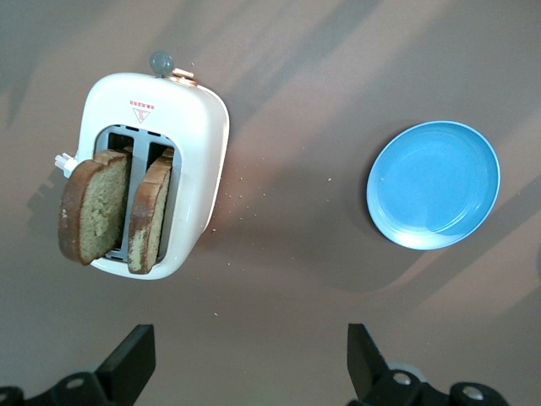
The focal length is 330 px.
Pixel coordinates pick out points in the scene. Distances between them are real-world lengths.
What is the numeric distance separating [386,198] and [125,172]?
0.373 metres

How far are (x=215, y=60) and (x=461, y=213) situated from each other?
441mm

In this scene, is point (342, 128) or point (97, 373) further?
point (342, 128)

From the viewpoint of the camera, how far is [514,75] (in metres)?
0.466

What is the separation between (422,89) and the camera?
1.541 ft

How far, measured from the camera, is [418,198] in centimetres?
51.3

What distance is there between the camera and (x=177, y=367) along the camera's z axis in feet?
1.988

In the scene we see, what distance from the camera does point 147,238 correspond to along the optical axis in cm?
29.2

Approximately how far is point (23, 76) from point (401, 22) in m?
0.531

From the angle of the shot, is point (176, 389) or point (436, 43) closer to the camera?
point (436, 43)

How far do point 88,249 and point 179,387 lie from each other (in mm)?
436

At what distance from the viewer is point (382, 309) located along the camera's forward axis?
57.8cm

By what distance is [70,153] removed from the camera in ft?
1.602

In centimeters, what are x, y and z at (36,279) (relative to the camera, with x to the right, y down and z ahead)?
(-40.0, 12.3, 54.9)

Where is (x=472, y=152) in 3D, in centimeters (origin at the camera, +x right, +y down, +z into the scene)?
(29.9, -8.1, 48.6)

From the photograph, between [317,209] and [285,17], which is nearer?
[285,17]

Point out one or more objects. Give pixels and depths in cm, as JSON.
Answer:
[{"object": "blue plate", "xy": [434, 183], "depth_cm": 50.6}, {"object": "toaster", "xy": [190, 127], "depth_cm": 32.3}]

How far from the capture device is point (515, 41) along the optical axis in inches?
17.85
